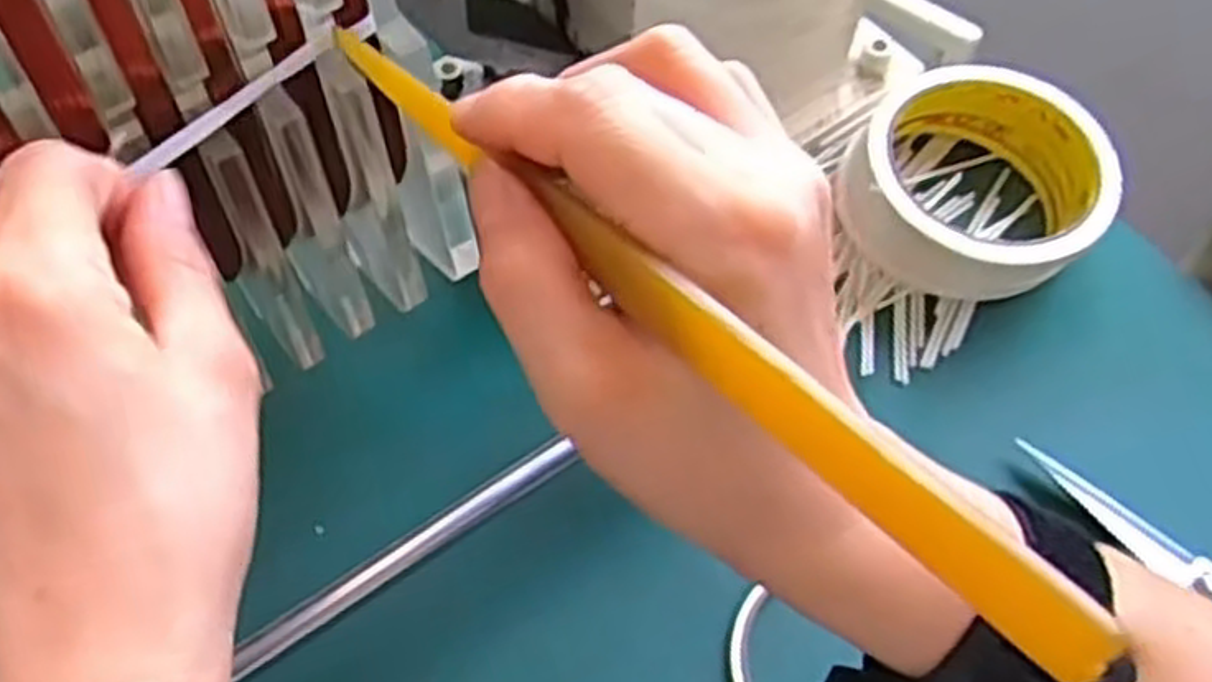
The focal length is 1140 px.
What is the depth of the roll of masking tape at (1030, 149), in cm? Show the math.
Opposite edges: (834, 184), (1123, 184)
Real size ≈ 10.9 cm
Apparent size = 1123 - 834 = 289 px
Depth = focal length · real size / apparent size = 1140 · 10.9 / 289 = 43.0 cm
